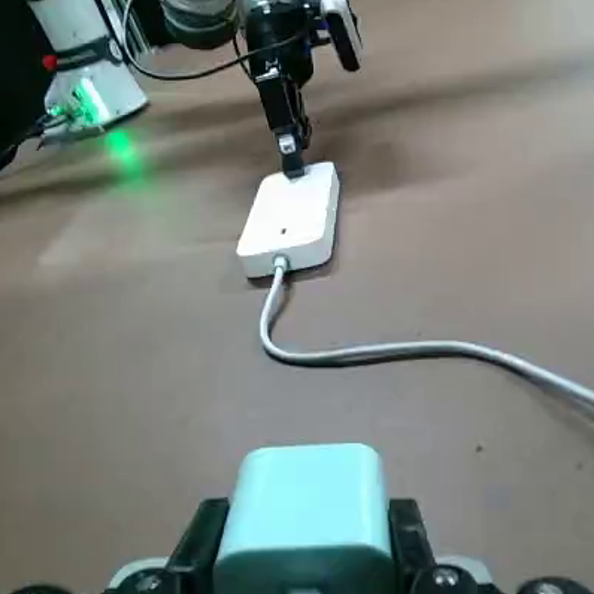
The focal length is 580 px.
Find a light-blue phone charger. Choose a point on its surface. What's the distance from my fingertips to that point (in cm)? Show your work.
Where the fingertips would meet: pixel (313, 522), depth: about 15.6 cm
Light-blue phone charger: pixel (305, 563), depth: about 12.2 cm
Ahead = object depth - fingertip depth = 12.2 - 15.6 = -3.4 cm
Right of the fingertips: about 0.0 cm
Down from the fingertips: about -0.3 cm
Total distance = sqrt(ahead^2 + right^2 + down^2) = sqrt((-3.4)^2 + 0.0^2 + (-0.3)^2) = 3.4 cm
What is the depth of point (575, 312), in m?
0.410
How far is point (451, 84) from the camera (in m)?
0.850
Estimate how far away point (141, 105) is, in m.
1.178
